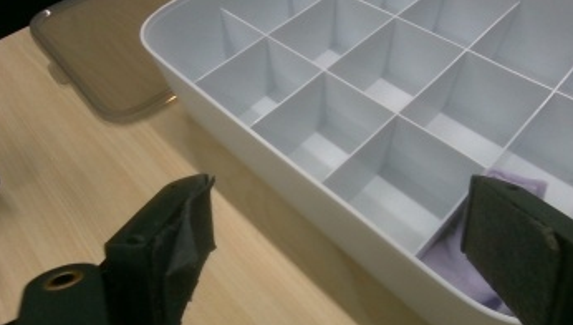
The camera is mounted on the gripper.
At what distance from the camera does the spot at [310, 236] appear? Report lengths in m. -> 0.240 metres
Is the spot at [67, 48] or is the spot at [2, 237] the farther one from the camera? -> the spot at [67, 48]
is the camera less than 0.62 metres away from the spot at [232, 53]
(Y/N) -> Y
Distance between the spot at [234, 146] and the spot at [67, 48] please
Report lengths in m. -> 0.258 metres
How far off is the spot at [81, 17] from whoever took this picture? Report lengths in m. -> 0.421 metres
